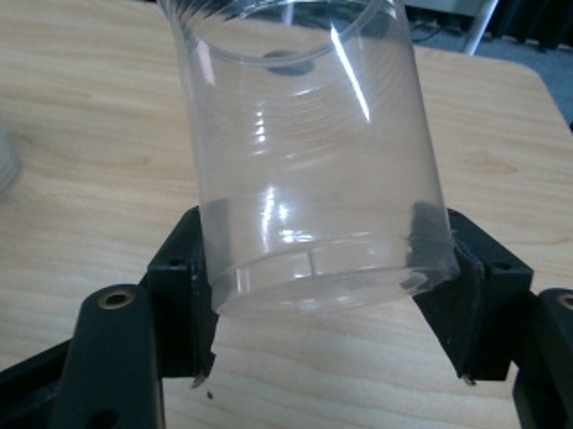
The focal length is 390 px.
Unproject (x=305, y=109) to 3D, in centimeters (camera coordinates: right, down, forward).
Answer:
(0.3, -2.0, 7.3)

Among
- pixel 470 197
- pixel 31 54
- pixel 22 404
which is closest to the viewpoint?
pixel 22 404

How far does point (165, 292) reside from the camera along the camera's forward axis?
0.07m

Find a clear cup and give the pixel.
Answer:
(308,152)

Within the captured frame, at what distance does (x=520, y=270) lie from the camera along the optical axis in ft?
0.23

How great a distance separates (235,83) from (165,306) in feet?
0.15

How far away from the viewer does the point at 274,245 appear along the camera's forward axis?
70mm

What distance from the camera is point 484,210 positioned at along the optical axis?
0.26 meters

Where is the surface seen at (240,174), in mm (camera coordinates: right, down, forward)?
(-9, -8, 74)

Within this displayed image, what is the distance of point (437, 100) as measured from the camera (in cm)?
34.4

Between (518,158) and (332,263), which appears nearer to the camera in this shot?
(332,263)

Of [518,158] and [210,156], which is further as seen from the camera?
[518,158]

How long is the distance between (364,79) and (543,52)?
7.711ft

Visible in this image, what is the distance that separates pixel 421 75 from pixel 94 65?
0.30 m

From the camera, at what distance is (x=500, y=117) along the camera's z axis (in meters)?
0.34

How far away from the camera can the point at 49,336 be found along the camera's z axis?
173 mm

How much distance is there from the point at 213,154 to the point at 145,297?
3.0 centimetres

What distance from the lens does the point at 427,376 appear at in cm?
17.9
